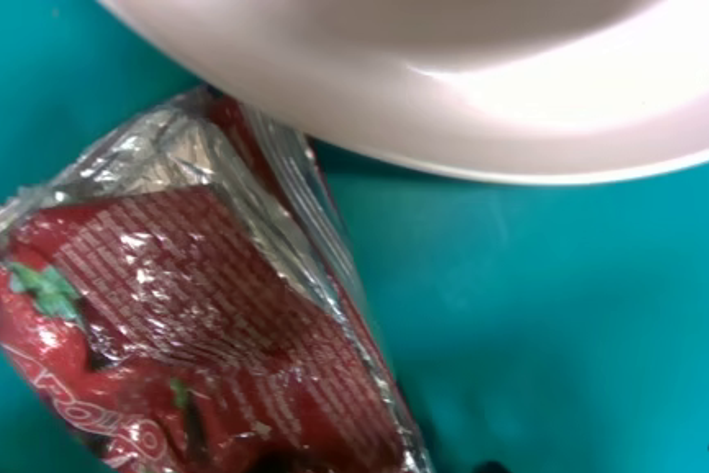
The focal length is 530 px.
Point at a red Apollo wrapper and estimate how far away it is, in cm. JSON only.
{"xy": [159, 295], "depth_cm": 7.3}
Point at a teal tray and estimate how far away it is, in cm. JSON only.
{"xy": [632, 321], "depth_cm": 11.5}
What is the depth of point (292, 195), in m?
0.08
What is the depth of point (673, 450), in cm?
12.5
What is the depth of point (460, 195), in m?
0.10
